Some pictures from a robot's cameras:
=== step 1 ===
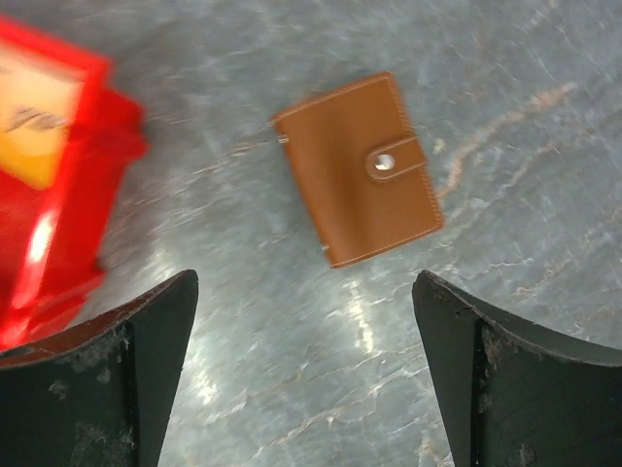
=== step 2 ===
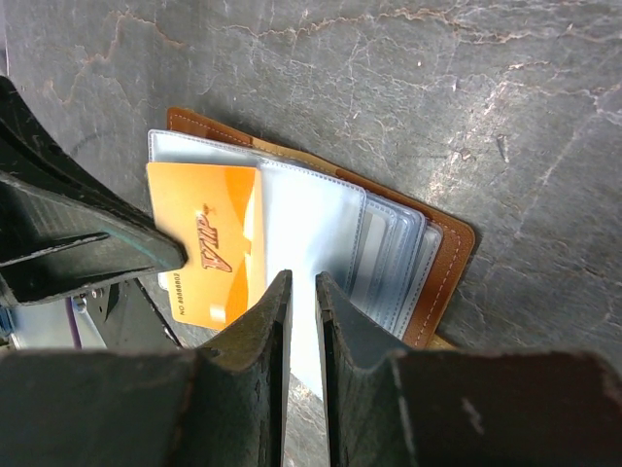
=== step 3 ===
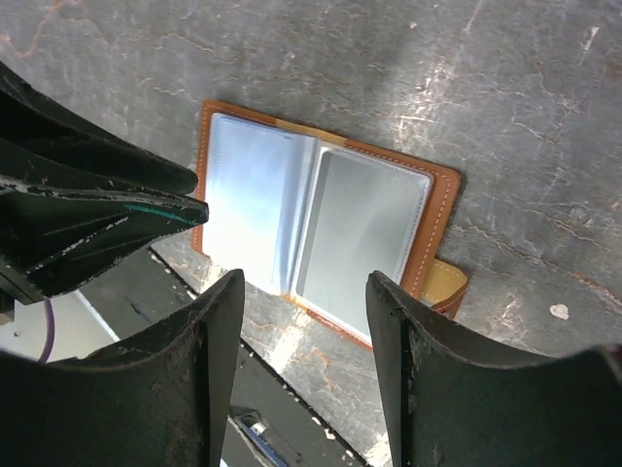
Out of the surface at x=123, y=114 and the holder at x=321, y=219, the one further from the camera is the surface at x=123, y=114.
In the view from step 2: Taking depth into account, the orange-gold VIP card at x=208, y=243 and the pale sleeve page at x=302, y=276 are 0.05 meters apart.
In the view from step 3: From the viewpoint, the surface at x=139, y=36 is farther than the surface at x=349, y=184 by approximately 0.07 meters.
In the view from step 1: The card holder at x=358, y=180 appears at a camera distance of 0.24 meters.
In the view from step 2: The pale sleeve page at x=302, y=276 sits 0.16 meters from the camera.
